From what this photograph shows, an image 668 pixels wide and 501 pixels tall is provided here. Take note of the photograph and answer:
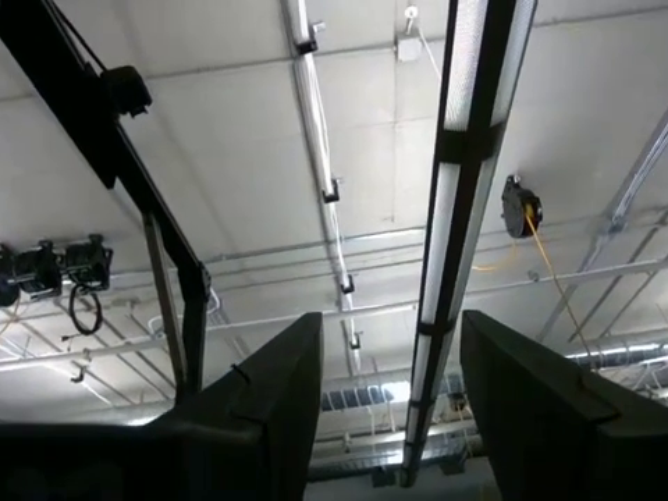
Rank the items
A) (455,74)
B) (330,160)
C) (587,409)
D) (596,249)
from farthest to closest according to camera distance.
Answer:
(596,249) > (330,160) > (455,74) > (587,409)

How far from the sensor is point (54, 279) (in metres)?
2.544

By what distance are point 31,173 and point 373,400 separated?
3377mm

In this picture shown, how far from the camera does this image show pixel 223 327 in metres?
3.523

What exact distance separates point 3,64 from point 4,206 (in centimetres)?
86.5

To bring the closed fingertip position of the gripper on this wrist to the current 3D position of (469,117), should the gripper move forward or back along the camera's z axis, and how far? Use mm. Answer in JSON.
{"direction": "forward", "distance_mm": 1169}

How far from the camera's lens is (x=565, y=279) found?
3.435 m

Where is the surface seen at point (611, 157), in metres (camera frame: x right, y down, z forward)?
(1.653, -0.551, 2.619)

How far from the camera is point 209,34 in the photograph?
182.3 centimetres

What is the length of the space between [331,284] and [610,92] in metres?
2.065

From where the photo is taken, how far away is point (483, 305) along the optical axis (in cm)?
364.1

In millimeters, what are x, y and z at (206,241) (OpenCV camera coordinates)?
(-786, -55, 2812)

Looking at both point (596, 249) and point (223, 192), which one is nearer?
point (223, 192)

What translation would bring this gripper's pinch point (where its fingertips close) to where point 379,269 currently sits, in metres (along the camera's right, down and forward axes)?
(0.308, 0.114, 3.081)

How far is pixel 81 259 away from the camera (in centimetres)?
251.3

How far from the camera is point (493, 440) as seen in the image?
84 millimetres

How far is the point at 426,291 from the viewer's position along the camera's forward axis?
2.053 meters

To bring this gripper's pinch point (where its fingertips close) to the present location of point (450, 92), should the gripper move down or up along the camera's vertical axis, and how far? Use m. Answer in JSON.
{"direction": "up", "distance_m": 0.462}

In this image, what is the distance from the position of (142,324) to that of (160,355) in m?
0.433

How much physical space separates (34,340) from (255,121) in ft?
8.051

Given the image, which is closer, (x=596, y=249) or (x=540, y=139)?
(x=540, y=139)

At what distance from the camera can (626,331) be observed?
14.155 ft

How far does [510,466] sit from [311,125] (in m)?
2.237

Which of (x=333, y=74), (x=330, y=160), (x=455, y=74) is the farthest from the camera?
(x=330, y=160)

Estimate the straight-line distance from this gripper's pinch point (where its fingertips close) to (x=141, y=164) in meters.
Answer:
0.655

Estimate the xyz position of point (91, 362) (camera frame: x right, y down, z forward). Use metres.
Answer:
(-1.929, 0.891, 3.612)

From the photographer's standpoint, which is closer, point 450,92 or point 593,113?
point 450,92
